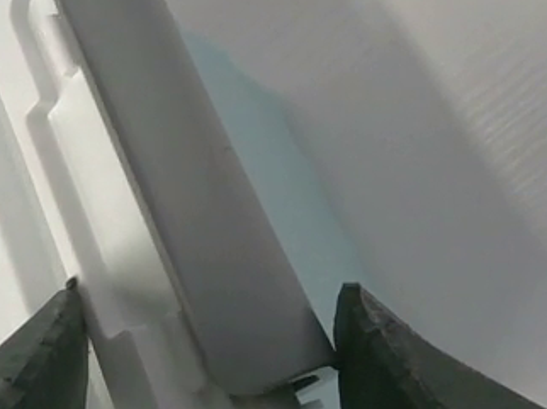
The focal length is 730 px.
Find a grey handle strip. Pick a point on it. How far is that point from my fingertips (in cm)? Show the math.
Where the fingertips would meet: at (201, 297), depth ~ 14.9 cm
Grey handle strip: at (260, 335), depth ~ 12.5 cm
Forward = object depth - fingertip depth = 12.5 - 14.9 = -2.4 cm
Right of the fingertips ~ 1.0 cm
Down from the fingertips ~ 0.4 cm
Total distance = sqrt(forward**2 + right**2 + down**2) = sqrt((-2.4)**2 + 1.0**2 + 0.4**2) = 2.6 cm
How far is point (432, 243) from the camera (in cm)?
25.8
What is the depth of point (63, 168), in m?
0.15
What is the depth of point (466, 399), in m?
0.09
